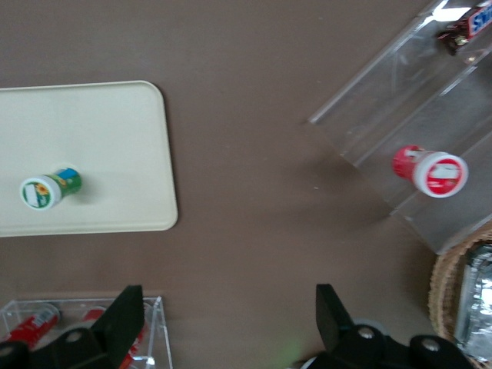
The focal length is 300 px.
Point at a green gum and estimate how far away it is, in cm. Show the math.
Position in the image: (47, 188)
Edge pixels: (47, 174), (55, 205)
Span in the image = sqrt((55 - 47)^2 + (205 - 174)^2) = 32 px
Real span: about 5.1 cm
Distance = focal length * real span / span in the image = 300 * 5.1 / 32 = 47.8 cm
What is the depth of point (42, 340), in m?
0.629
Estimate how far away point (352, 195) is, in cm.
54.0
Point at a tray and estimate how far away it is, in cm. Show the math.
Position in the image: (116, 138)
Edge pixels: (83, 84), (89, 232)
Span in the image = sqrt((89 - 83)^2 + (232 - 84)^2) = 148 px
Real span: about 27.3 cm
Distance = focal length * real span / span in the image = 300 * 27.3 / 148 = 55.3 cm
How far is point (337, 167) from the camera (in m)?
0.526
